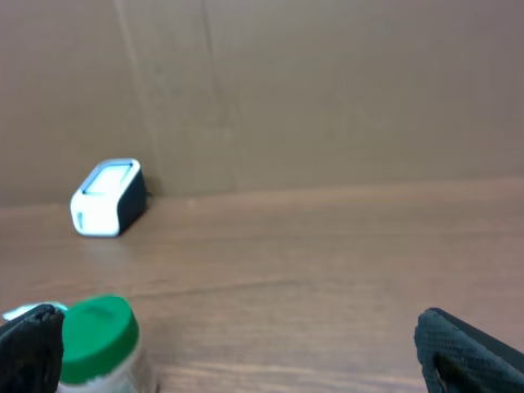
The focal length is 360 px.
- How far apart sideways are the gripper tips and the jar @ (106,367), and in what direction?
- Left by 3.9 inches.
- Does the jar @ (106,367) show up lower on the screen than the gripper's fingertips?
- Yep.
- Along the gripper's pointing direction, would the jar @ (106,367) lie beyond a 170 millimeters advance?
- Nope.
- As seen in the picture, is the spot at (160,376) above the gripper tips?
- Nope.
